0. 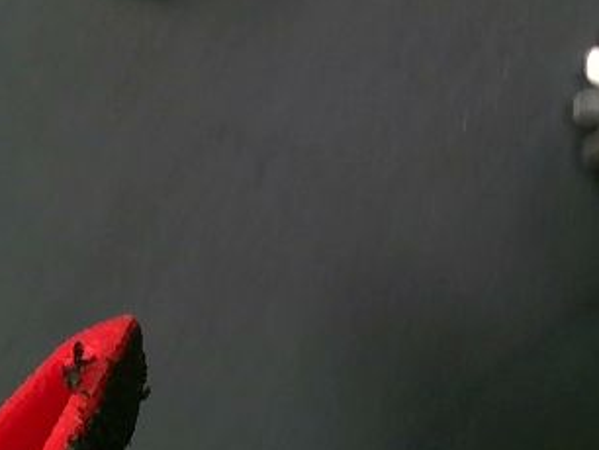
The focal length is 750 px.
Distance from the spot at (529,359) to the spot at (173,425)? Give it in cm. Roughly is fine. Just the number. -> 10
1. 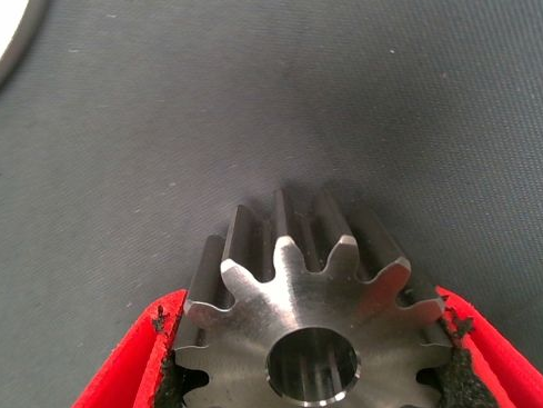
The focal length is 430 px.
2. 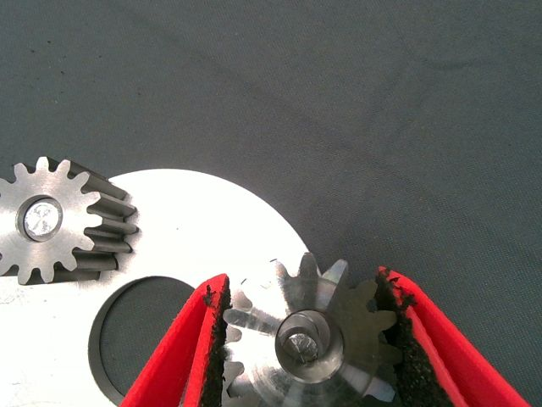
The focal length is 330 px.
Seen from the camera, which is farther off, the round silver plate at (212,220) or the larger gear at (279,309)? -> round silver plate
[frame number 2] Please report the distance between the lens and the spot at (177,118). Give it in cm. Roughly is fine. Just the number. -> 15
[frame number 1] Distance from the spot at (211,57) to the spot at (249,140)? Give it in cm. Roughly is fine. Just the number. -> 2
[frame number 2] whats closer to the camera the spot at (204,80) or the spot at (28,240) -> spot at (28,240)
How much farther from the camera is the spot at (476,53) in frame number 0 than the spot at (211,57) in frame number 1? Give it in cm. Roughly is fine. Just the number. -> 9
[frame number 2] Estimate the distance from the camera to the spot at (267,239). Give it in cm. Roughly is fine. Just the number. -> 13
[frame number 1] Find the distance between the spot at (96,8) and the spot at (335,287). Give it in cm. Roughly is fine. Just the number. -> 8
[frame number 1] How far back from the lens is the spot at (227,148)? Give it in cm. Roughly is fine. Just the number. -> 10
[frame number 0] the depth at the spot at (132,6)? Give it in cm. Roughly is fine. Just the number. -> 21
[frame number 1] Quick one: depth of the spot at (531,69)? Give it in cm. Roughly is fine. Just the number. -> 10
